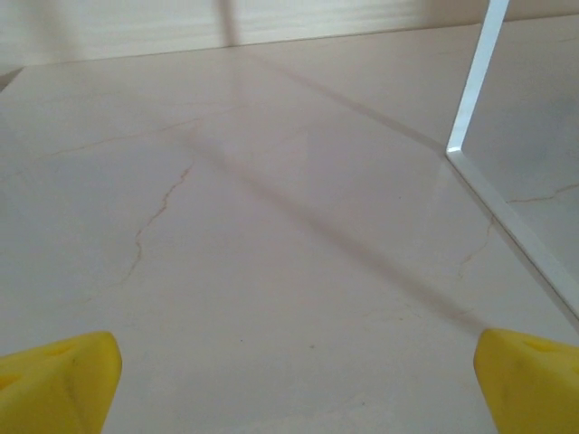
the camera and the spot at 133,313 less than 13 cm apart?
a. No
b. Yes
a
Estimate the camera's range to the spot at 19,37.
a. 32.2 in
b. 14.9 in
b
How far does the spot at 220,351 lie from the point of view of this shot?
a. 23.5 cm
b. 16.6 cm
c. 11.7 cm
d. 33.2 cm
b
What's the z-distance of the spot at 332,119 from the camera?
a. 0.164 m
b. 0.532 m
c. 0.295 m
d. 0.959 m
c
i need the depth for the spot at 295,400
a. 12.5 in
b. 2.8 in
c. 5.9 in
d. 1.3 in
c
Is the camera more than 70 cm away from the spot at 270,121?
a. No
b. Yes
a
